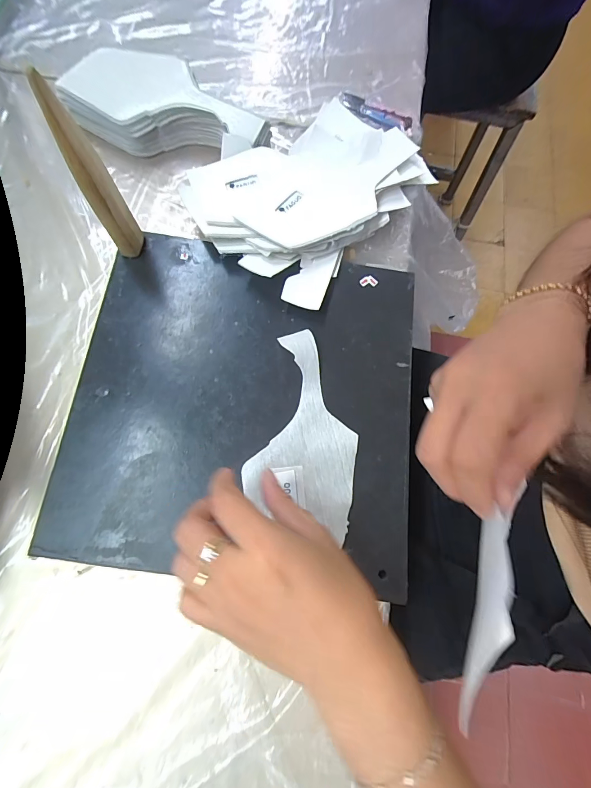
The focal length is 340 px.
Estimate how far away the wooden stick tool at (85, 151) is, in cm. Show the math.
Edge pixels: (28, 67), (137, 256)
True size parallel to the image plane ≈ 17.3 cm
Size in pixels = √((137 - 28)² + (256 - 67)²) = 218 px
Depth = focal length · true size / size in pixels = 340 · 17.3 / 218 = 27.0 cm
